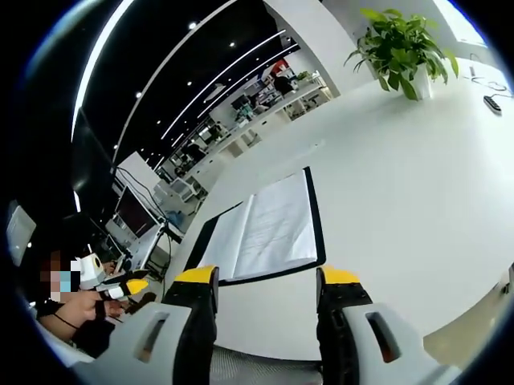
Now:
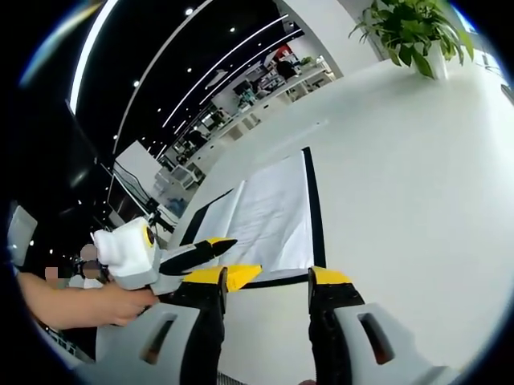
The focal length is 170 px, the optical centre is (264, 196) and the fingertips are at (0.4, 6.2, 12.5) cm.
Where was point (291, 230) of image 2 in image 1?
[299, 232]
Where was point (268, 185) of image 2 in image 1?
[276, 199]
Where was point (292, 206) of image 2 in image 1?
[298, 215]
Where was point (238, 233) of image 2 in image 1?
[253, 238]
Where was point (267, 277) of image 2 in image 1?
[281, 267]
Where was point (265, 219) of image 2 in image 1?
[276, 226]
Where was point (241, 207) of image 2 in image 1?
[253, 217]
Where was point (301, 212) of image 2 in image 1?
[306, 219]
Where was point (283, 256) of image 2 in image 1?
[294, 251]
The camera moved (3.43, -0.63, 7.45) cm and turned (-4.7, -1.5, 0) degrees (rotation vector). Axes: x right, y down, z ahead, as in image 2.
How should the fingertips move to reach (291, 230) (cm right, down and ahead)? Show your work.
In image 1: (299, 232)
Lens distortion: small
Without the rotation = (299, 232) rotated by (4.7, 1.5, 0) degrees = (303, 218)
Parallax in x = 303 − 291 = 12 px
Pixels from centre = 303 − 264 = 39 px
Depth = (focal length × move right − pixels from centre × move ahead) ÷ parallax = (170 × 3.43 − 39 × 7.45) ÷ 12 = (583.1 − 290.55) ÷ 12 = 292.55 ÷ 12 = 24.4 cm
Right of the camera ≈ 4.1 cm
Down from the camera ≈ 5.1 cm
From the fingertips = (right, down, depth) − fingertips = (4.1, 5.1, 24.4) − (0.4, 6.2, 12.5) = (3.7, -1.1, 11.9) cm
Between the fingers? no
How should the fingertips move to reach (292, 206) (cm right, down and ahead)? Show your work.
In image 1: (298, 215)
Lens distortion: too large to triangulate
Estimated depth ≈ 27.5 cm
Right of the camera ≈ 4.7 cm
Down from the camera ≈ 1.7 cm
From the fingertips = (right, down, depth) − fingertips = (4.7, 1.7, 27.5) − (0.4, 6.2, 12.5) = (4.3, -4.5, 15.0) cm
Between the fingers? no
